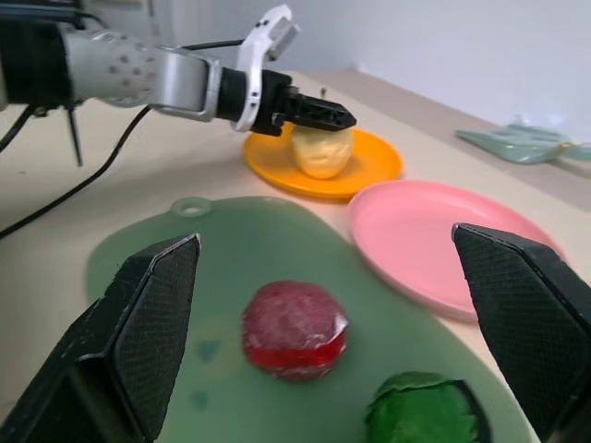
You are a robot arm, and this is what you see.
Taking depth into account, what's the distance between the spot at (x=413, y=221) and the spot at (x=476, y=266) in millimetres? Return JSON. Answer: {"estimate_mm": 292}
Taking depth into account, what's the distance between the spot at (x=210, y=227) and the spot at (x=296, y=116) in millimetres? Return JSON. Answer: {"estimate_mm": 138}
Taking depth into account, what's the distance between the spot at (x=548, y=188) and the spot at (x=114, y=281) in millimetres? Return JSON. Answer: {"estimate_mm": 556}
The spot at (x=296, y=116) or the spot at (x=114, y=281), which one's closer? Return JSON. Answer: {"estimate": "spot at (x=114, y=281)"}
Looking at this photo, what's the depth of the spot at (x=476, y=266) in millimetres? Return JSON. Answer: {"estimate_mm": 88}
